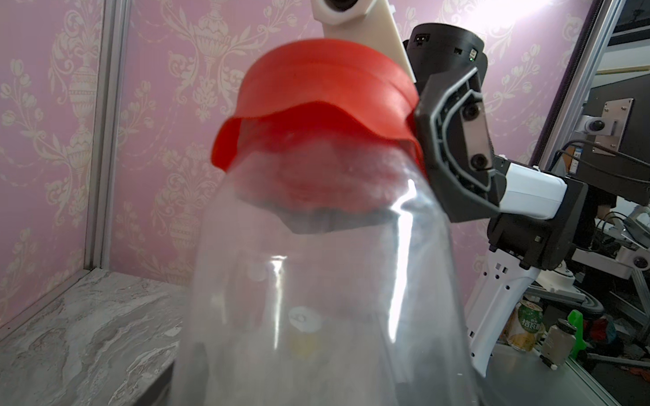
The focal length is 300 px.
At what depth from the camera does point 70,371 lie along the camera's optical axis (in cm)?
48.7

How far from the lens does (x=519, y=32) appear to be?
65.7 centimetres

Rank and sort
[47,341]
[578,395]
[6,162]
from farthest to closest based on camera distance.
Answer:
[578,395]
[47,341]
[6,162]

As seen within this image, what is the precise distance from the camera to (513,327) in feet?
2.801

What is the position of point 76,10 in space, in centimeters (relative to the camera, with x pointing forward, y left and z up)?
(51.8, 45.5, 33.1)

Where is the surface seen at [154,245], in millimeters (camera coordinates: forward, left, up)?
(764, 438, -100)

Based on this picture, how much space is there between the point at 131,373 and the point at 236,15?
2.198 feet

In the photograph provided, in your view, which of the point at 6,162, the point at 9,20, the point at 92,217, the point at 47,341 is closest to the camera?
the point at 9,20

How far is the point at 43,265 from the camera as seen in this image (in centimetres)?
60.2

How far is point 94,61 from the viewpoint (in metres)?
0.595

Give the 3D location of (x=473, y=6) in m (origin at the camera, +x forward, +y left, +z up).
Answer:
(0.637, -0.323, 0.403)

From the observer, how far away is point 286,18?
62.9 centimetres

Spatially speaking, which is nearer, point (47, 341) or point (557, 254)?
point (557, 254)

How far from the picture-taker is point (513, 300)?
1.536 feet

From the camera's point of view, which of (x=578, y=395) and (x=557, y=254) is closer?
(x=557, y=254)

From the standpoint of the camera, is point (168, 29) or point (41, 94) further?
point (168, 29)

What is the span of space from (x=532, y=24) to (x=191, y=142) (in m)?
0.813

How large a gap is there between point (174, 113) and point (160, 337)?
1.471 feet

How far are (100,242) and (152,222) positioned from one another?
0.129 metres

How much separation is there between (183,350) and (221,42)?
70.7 cm

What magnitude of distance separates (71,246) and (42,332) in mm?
195

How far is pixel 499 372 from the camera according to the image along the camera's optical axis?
751mm

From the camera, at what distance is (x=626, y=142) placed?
0.585m
